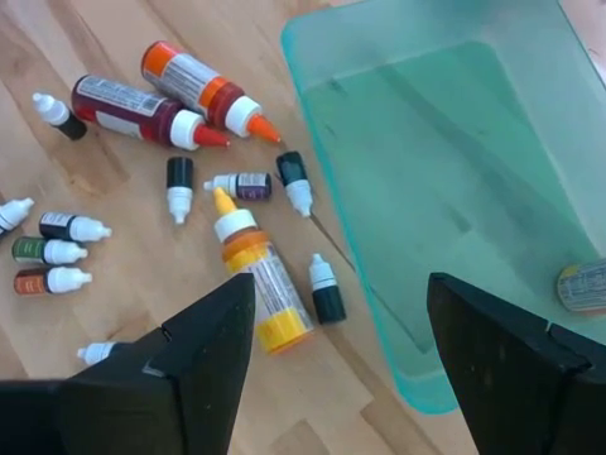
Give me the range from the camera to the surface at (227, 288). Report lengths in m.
Roughly 0.096 m.
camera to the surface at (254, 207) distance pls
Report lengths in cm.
Roughly 30.7 cm.
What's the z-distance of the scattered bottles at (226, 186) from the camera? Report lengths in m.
Roughly 0.296 m.
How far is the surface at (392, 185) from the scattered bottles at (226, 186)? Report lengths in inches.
Roughly 4.8 in.
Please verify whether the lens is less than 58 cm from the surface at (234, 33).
Yep.
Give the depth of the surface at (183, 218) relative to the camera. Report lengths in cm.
Roughly 29.9 cm.
